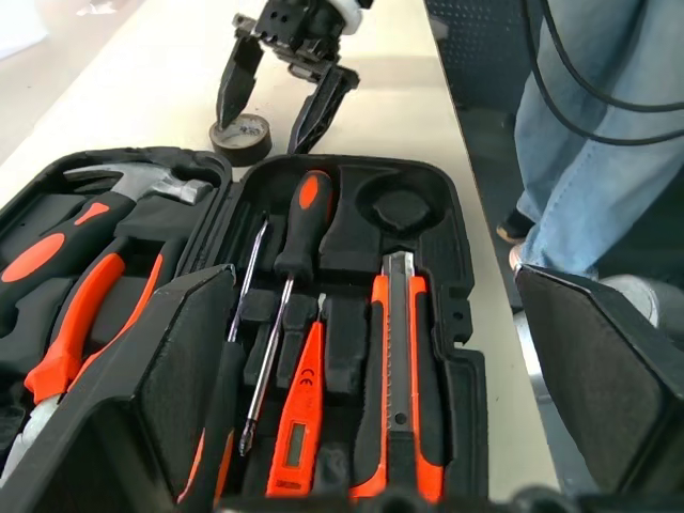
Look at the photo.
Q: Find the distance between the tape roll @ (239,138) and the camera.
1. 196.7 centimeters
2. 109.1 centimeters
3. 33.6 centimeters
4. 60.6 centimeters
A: 3
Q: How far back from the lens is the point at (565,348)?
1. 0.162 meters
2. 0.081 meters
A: 2
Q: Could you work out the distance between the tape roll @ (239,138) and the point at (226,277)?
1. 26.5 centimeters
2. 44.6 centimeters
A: 1
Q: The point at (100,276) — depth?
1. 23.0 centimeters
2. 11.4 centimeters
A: 1
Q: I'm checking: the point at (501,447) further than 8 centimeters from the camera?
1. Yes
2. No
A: 1
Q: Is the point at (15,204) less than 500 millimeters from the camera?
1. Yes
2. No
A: 1
